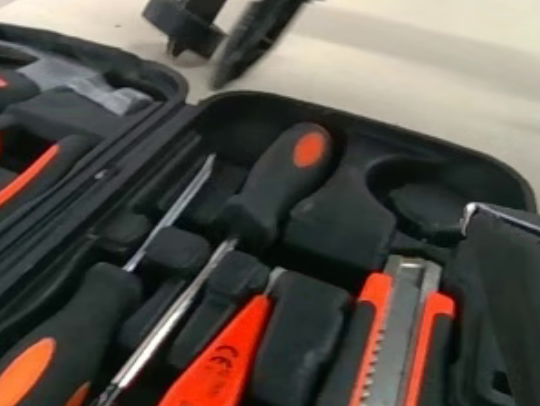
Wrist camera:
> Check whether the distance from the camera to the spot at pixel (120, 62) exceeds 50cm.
no
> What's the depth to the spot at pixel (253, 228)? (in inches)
Approximately 9.8in.
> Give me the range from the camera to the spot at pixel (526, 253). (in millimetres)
About 90mm from the camera.
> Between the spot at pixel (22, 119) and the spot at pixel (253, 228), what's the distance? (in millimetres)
That's roughly 113mm.
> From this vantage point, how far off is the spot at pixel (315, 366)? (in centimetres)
It's about 20.2cm away.
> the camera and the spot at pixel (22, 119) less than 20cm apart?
no
